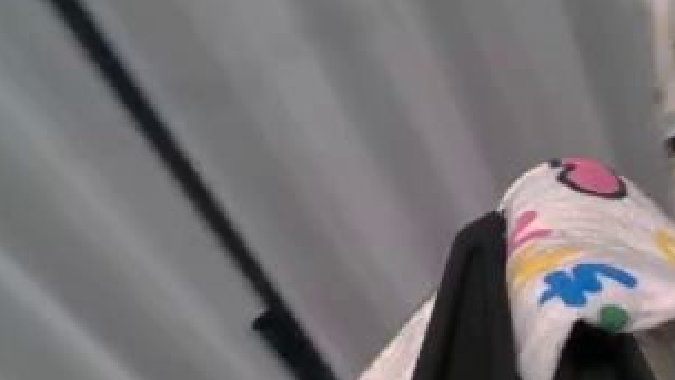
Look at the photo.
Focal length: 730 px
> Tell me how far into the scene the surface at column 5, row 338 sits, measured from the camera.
56.5in.
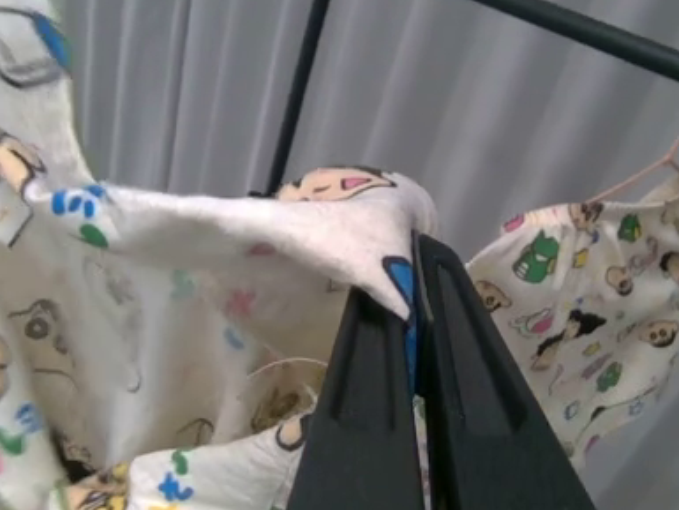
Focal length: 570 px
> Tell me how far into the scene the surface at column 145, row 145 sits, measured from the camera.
79.9in.
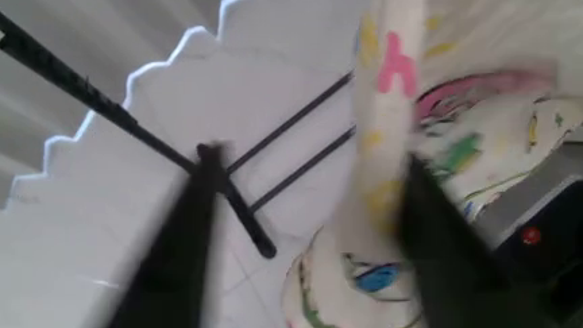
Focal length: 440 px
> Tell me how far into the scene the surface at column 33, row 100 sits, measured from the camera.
53.9in.
